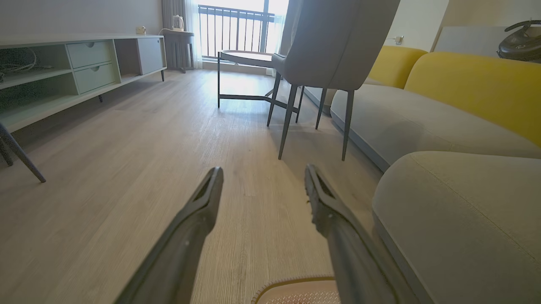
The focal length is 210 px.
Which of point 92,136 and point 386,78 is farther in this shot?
point 386,78

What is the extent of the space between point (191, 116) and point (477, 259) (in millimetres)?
1670

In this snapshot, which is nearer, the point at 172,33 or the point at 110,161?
the point at 110,161

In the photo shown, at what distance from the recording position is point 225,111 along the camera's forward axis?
179.7 cm

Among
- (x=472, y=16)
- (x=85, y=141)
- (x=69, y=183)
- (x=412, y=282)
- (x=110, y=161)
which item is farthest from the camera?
(x=472, y=16)

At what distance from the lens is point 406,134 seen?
3.074 feet

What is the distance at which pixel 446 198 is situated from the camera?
0.47 meters

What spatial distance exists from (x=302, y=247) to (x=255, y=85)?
2352mm

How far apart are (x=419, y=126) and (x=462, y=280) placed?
25.97 inches

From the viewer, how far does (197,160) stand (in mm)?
1093

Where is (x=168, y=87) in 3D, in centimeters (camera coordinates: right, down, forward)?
(-115.7, -65.3, 234.3)

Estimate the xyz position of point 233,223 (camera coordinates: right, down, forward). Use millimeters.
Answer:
(-131, 289, 749)

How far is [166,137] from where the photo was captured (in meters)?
1.29

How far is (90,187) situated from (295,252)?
867 mm

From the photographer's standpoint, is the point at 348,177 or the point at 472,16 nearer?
the point at 348,177

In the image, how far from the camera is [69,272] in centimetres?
53.9

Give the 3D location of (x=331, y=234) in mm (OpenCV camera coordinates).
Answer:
(24, 35, 78)

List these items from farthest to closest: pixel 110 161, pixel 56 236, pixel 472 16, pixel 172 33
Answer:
pixel 172 33, pixel 472 16, pixel 110 161, pixel 56 236

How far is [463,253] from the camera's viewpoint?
1.340 feet

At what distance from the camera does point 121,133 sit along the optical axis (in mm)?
1281

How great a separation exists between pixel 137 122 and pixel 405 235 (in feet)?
5.37

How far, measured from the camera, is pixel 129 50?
1863mm

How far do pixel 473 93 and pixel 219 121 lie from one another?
169.2cm
